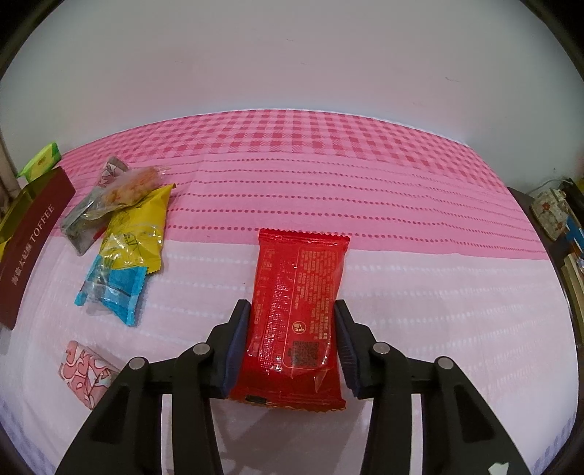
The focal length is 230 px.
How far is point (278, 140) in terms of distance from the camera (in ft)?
0.844

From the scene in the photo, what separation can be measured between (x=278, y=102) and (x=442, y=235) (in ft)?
1.078

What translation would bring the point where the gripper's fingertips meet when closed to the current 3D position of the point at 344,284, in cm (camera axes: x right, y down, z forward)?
(3.4, -1.3, 1.2)

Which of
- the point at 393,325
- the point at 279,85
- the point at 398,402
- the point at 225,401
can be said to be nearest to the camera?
the point at 398,402

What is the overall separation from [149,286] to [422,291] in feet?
0.634

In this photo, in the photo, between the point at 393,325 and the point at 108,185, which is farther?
the point at 108,185

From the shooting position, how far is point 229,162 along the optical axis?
227 millimetres

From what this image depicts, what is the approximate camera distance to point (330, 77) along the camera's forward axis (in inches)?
11.40

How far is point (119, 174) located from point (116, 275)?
0.406 ft

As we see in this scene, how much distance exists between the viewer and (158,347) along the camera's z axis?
0.110 m

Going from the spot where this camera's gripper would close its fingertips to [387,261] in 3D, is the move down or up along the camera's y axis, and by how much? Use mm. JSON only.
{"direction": "up", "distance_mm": 27}

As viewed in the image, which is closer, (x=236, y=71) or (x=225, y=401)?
(x=225, y=401)

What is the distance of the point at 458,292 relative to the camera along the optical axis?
0.136 m

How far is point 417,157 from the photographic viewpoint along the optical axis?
10.08 inches

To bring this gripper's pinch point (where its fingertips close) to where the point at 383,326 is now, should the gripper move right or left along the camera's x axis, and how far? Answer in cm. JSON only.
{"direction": "right", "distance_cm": 5.6}

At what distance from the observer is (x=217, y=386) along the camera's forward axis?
6.1 centimetres

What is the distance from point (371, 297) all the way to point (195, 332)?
0.363 ft

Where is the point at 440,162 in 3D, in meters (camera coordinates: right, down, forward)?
(0.219, -0.125, 0.257)

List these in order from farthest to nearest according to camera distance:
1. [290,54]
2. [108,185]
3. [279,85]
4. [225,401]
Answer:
[279,85] > [290,54] > [108,185] > [225,401]

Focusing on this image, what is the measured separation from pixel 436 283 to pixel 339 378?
0.344 feet

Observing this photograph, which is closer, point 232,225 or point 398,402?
point 398,402

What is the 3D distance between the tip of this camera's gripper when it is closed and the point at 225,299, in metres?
0.042

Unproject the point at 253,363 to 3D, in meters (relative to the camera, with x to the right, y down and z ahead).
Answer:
(-0.018, 0.056, 0.098)

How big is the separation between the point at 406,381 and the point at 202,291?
12.4 cm

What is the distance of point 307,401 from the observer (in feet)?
0.287

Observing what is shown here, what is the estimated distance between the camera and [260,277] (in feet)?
0.418

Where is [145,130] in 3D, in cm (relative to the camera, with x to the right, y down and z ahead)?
(-27.3, -22.0, 31.5)
